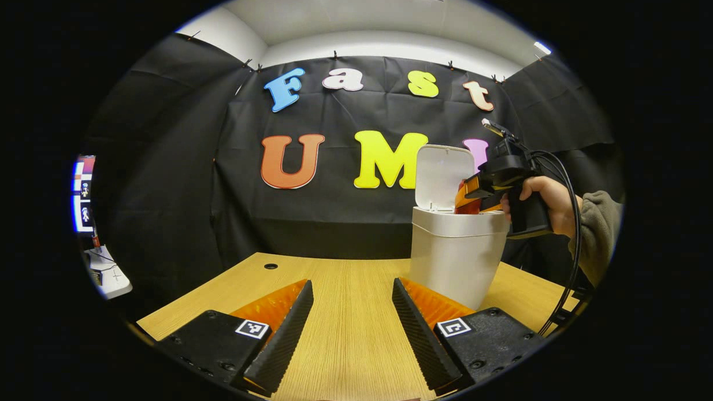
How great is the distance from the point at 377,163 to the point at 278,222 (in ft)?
1.544

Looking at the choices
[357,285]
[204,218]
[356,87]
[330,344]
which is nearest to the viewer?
[330,344]

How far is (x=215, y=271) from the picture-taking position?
591 mm

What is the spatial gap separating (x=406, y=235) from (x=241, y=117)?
0.933 meters

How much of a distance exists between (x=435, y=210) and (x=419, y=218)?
0.315 feet

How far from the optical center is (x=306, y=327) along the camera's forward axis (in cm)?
26.7

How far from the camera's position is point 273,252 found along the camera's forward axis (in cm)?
68.4

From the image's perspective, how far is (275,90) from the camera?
690 mm

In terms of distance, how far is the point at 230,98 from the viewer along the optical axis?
1.983 ft

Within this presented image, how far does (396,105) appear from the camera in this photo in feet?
2.463

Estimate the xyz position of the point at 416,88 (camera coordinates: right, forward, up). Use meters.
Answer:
(0.315, 0.762, 0.665)

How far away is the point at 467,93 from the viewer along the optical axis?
76.2 cm

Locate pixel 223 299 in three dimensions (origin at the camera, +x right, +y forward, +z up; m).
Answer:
(-0.319, 0.293, -0.265)

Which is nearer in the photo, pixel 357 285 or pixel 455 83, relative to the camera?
pixel 357 285

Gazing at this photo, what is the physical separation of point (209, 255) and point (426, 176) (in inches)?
34.93

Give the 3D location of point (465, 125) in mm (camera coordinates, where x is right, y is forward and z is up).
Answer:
(561, 754, 440)

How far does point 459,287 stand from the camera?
0.277 meters

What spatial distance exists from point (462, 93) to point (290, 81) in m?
0.941

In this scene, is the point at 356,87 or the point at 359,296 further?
the point at 356,87

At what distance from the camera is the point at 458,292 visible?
10.95 inches

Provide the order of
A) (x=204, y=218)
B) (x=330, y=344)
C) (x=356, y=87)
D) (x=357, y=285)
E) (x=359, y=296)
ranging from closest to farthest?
(x=330, y=344), (x=359, y=296), (x=357, y=285), (x=204, y=218), (x=356, y=87)

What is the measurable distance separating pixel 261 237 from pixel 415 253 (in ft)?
1.973

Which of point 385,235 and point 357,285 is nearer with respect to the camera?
point 357,285
